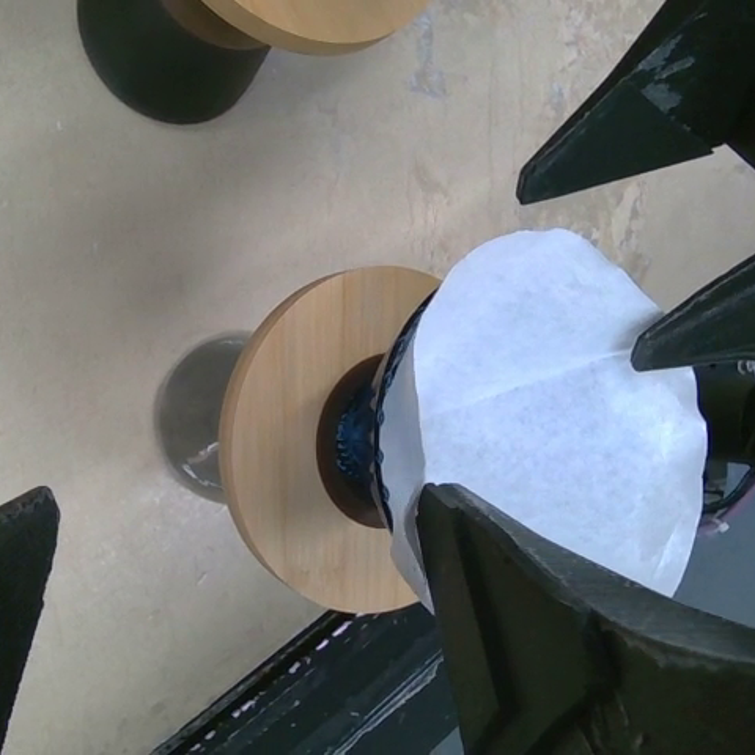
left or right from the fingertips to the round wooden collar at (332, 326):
right
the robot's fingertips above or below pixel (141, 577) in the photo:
above
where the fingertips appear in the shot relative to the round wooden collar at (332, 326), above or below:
below
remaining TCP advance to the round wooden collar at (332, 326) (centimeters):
8.0
